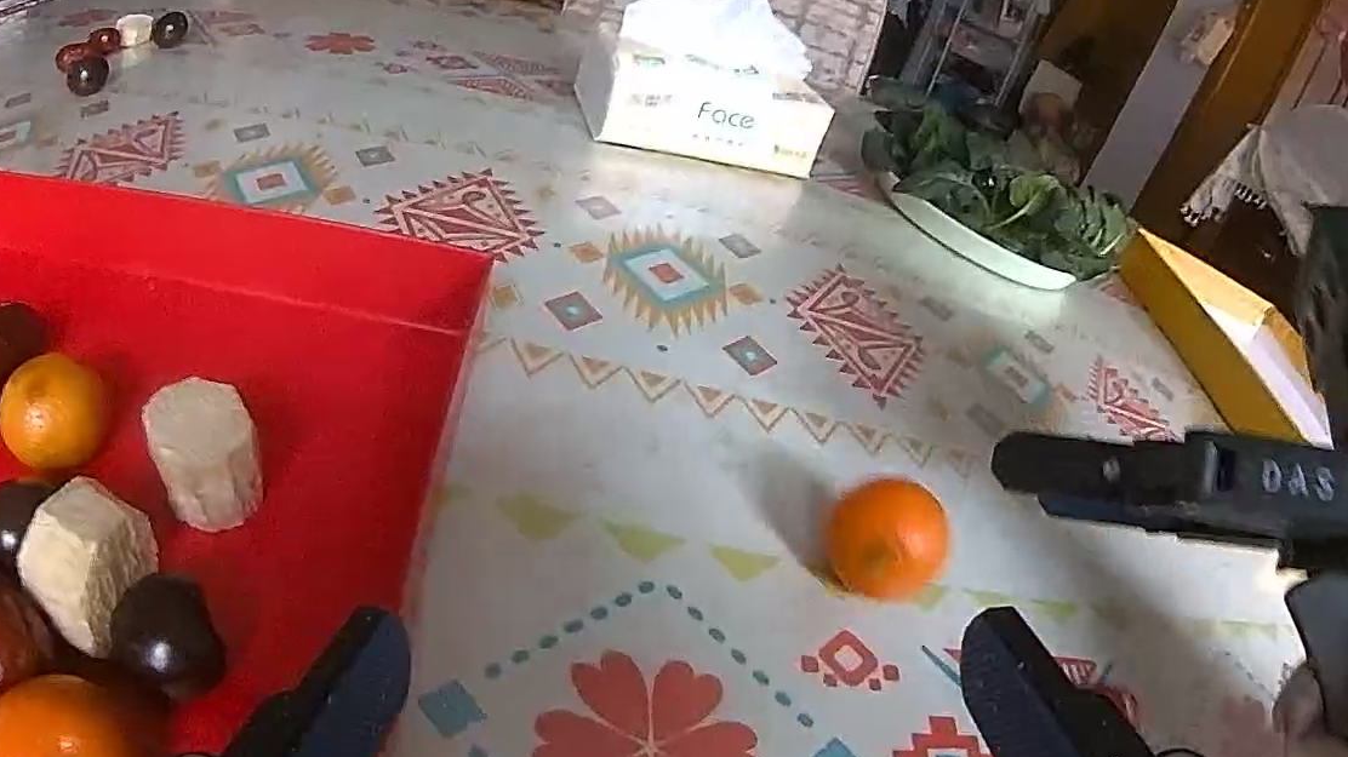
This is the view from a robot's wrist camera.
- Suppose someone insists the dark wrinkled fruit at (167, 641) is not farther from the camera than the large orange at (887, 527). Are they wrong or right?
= right
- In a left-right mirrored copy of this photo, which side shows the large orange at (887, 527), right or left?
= left
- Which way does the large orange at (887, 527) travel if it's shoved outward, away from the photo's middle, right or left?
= right
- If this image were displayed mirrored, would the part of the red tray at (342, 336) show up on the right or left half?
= right
